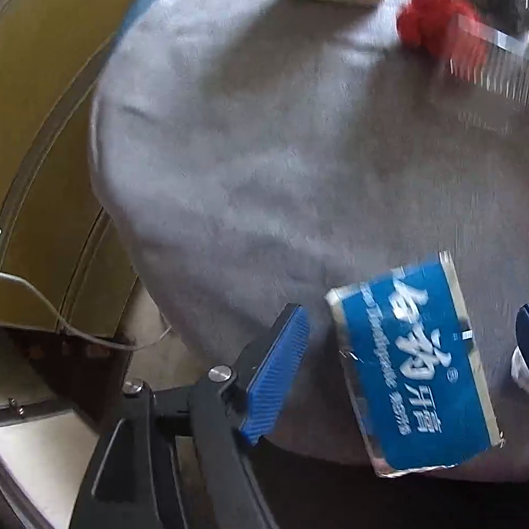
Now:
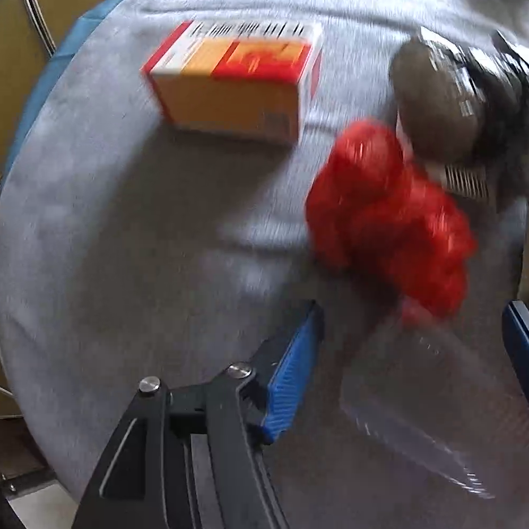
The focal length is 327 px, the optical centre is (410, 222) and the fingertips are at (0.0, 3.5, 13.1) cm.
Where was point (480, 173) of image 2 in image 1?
[492, 16]
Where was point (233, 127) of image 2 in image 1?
out of view
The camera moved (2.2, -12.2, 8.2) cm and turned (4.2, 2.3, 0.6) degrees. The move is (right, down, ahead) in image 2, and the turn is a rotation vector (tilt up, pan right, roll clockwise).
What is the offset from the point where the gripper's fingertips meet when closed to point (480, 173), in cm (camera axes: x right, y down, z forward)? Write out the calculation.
Same point in image 1: (492, 16)
Lens distortion: too large to triangulate
Estimated depth ≈ 14.2 cm
Right of the camera ≈ 3.2 cm
Down from the camera ≈ -2.2 cm
From the fingertips = (right, down, depth) - fingertips = (3.2, -2.2, 14.2) - (0.0, 3.5, 13.1) = (3.2, -5.7, 1.1) cm
Between the fingers? no
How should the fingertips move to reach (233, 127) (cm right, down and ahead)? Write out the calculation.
Same point in image 1: out of view, so can't triangulate
Estimated depth ≈ 14.2 cm
Right of the camera ≈ -8.9 cm
Down from the camera ≈ -4.8 cm
From the fingertips = (right, down, depth) - fingertips = (-8.9, -4.8, 14.2) - (0.0, 3.5, 13.1) = (-8.9, -8.3, 1.1) cm
Between the fingers? no
